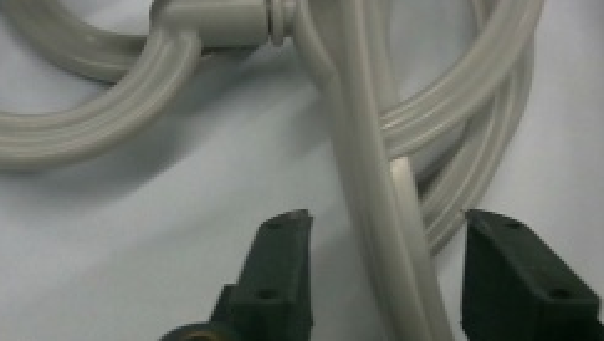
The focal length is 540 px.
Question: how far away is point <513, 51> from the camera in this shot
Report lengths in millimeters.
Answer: 125 millimeters

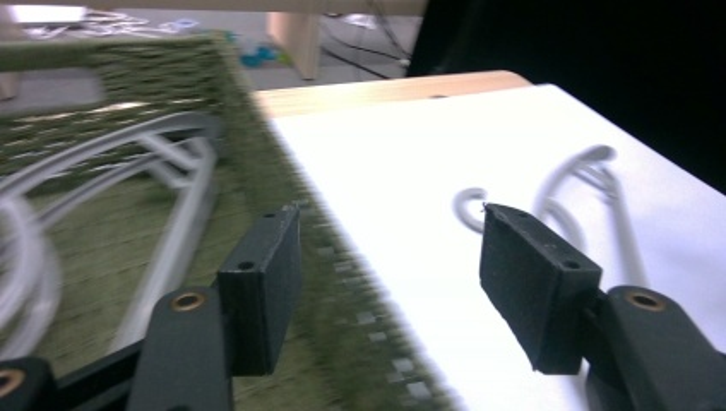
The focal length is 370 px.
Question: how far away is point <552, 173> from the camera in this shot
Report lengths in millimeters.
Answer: 480 millimeters

